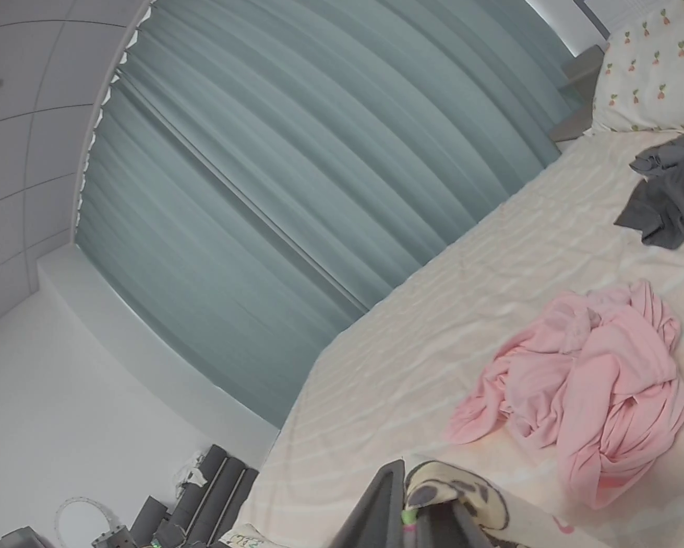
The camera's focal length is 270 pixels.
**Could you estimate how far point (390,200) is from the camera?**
About 1.30 metres

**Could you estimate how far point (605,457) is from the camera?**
About 0.10 metres

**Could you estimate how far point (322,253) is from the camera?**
About 1.50 metres

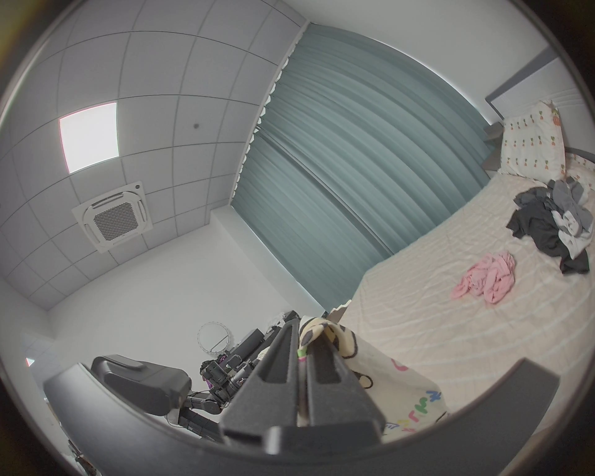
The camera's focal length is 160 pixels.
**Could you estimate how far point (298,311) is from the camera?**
About 2.56 metres

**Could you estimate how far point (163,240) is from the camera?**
About 2.40 metres

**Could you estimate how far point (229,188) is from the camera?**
About 2.86 metres

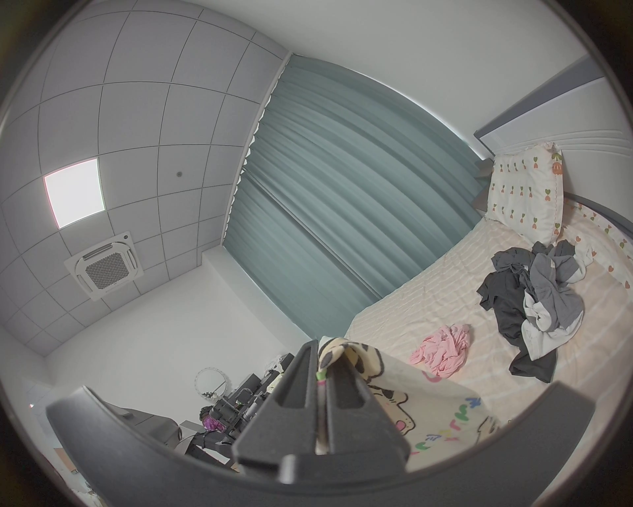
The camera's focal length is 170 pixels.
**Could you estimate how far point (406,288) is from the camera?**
About 1.33 metres

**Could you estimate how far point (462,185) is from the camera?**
About 1.14 metres

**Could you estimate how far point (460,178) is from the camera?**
About 1.12 metres

